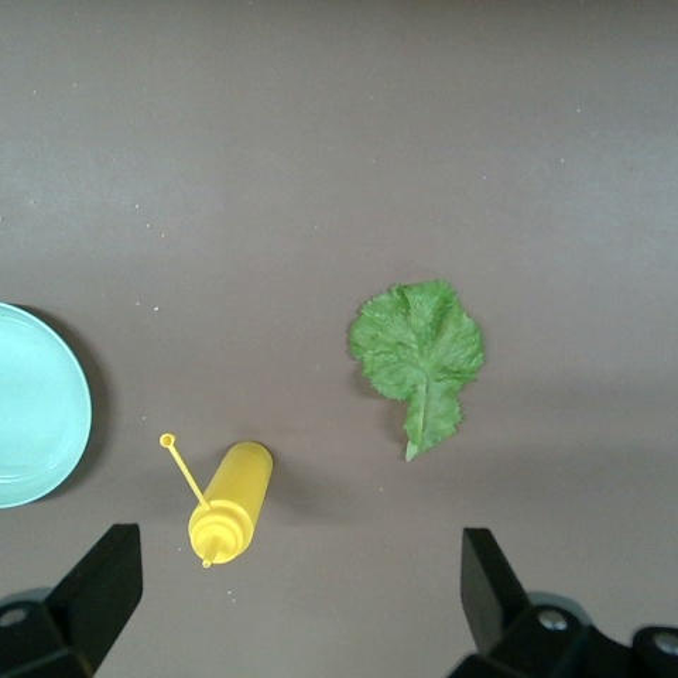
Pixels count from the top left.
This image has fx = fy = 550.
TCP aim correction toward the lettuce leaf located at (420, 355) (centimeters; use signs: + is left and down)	(-9, -1)
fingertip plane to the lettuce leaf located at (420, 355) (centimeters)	35
